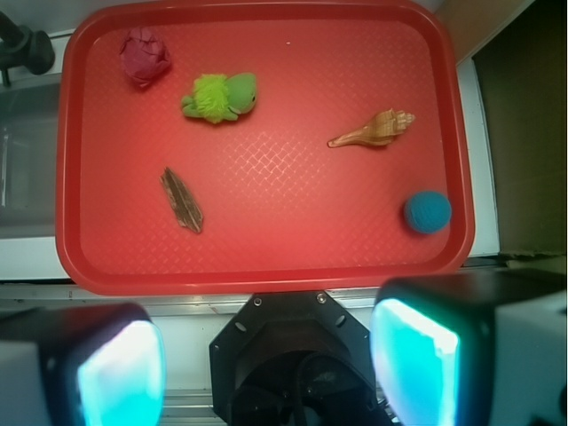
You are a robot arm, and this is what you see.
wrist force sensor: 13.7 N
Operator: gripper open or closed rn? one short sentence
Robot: The gripper is open.
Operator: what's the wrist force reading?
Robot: 13.7 N
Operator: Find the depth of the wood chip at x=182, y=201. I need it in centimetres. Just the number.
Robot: 27.8
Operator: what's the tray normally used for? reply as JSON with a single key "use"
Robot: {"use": "carrying or holding items such as food"}
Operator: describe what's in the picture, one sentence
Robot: A gripper is over a red tray holding a green plush toy, a spiral seashell, a blue ball, a crumpled pinkish-red item and a thin brown piece that looks like bark or a dry leaf.
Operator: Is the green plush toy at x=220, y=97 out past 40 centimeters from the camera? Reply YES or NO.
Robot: NO.
